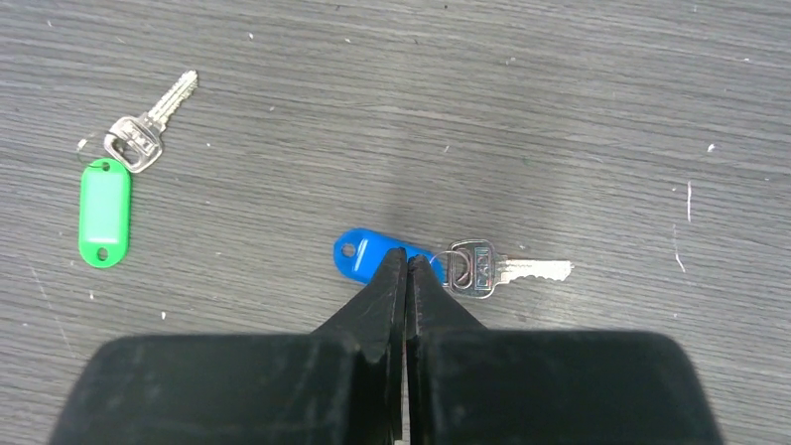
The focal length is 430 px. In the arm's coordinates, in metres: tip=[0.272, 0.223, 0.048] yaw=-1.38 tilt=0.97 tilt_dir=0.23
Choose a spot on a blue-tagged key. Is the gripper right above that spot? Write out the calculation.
Blue-tagged key: pixel (360, 248)
Spot straight below the gripper: (413, 262)
Error right in the picture ≈ -0.022 m
Error up in the picture ≈ 0.006 m
Picture right, in the arm's axes = (cos(yaw), sin(yaw)) = (cos(-1.38), sin(-1.38)) = (0.190, -0.982)
Picture up, in the arm's axes = (-sin(yaw), cos(yaw)) = (0.982, 0.190)
Move = error right × picture right + error up × picture up = -0.022 × (0.190, -0.982) + 0.006 × (0.982, 0.190) = (0.002, 0.023) m
New position = tip + move = (0.272, 0.223) + (0.002, 0.023) = (0.274, 0.246) m
Distance to move = √(0.002² + 0.023²) = 0.023 m
Lined up (within 0.02 m)? 0.023 ≥ 0.02, so no
